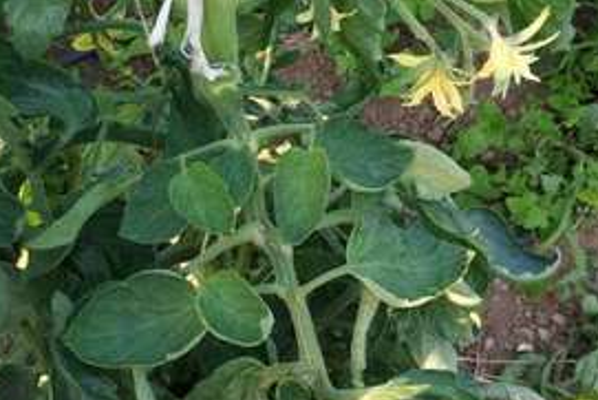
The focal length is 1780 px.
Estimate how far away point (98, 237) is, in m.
0.910
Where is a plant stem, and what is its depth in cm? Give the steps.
Pixel: (362, 337)
Opposite edges: (354, 385), (367, 288)
Size in pixels = √((367 − 354)² + (385 − 288)²) = 98 px
Real size ≈ 4.7 cm
Distance from the camera = focal length × real size ÷ size in pixels = 1780 × 4.7 ÷ 98 = 85.4 cm
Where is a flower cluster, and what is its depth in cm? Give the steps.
Pixel: (493, 67)
Opposite edges: (407, 93), (557, 36)
Size in pixels = √((557 − 407)² + (93 − 36)²) = 160 px
Real size ≈ 7.6 cm
Distance from the camera = focal length × real size ÷ size in pixels = 1780 × 7.6 ÷ 160 = 84.5 cm
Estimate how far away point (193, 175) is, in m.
0.783
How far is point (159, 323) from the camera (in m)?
0.799
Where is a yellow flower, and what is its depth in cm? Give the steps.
Pixel: (513, 54)
Opposite edges: (493, 80), (548, 7)
Size in pixels = √((548 − 493)² + (80 − 7)²) = 91 px
Real size ≈ 4.2 cm
Distance from the camera = focal length × real size ÷ size in pixels = 1780 × 4.2 ÷ 91 = 82.2 cm
